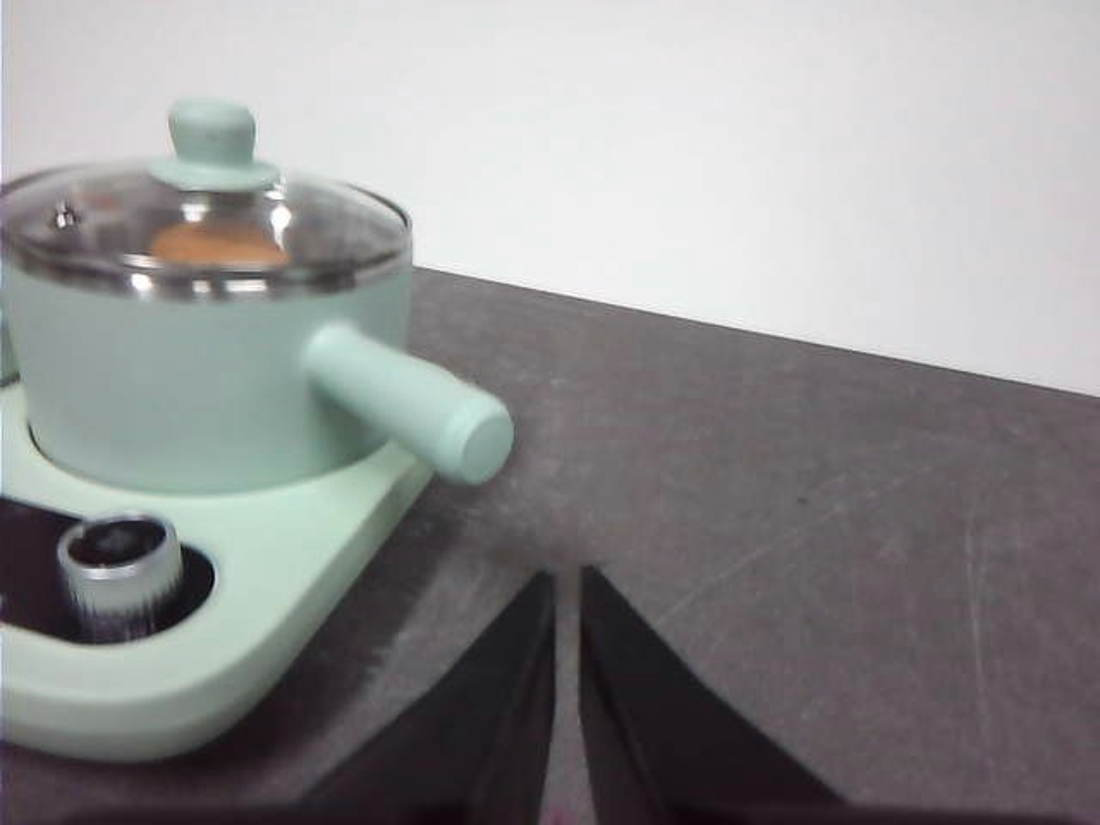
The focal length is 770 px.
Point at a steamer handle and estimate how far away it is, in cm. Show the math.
Location: (411, 403)
Opposite edges: (387, 438), (427, 362)
Span in the image = √((427 - 387)² + (438 - 362)²) = 86 px
Physical span ≈ 3.0 cm
Depth = focal length · physical span / span in the image = 770 · 3.0 / 86 = 26.9 cm
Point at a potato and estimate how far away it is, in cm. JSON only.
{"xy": [217, 246], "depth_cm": 27.2}
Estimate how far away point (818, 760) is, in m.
0.295
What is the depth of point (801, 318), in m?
0.705
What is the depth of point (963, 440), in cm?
56.9
